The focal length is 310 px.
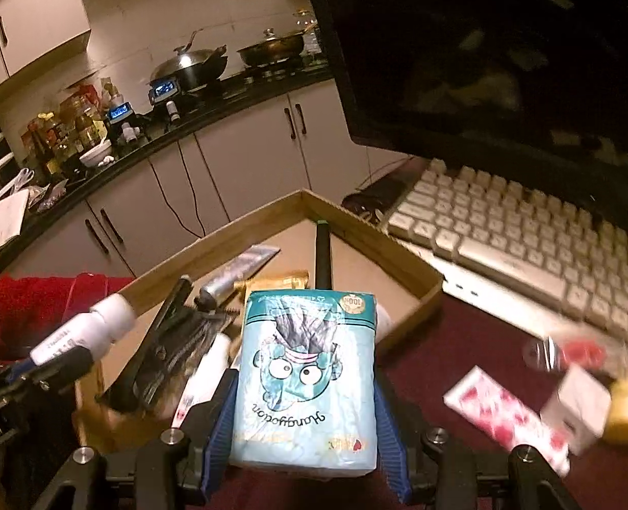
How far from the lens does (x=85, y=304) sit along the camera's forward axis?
1.268 feet

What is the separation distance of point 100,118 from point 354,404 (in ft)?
4.00

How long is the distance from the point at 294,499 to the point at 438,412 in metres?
0.11

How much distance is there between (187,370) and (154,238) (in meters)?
0.81

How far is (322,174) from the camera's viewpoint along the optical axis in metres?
1.32

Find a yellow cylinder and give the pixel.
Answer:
[625, 407]

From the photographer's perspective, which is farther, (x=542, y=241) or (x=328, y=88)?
(x=328, y=88)

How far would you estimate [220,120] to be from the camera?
91.9cm

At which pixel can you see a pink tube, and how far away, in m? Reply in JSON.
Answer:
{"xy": [502, 417], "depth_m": 0.154}

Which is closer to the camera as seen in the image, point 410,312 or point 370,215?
point 410,312

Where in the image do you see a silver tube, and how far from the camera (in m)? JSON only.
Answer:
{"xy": [237, 270], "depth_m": 0.292}

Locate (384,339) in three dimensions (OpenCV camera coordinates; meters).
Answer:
(0.047, 0.055, 0.199)

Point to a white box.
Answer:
(574, 402)

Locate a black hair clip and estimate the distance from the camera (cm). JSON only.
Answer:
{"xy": [176, 346], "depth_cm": 21.7}

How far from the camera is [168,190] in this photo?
34.69 inches

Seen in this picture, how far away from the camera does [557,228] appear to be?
23.5 cm

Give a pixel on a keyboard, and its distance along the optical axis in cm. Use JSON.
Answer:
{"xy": [538, 254], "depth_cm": 22.5}

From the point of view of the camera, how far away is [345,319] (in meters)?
0.12

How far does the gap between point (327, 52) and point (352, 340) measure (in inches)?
13.63

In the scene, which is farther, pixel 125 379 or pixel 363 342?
pixel 125 379

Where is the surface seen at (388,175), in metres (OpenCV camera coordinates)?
(0.105, -0.113, 0.425)

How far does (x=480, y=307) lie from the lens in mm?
233

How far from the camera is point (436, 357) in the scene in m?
0.21
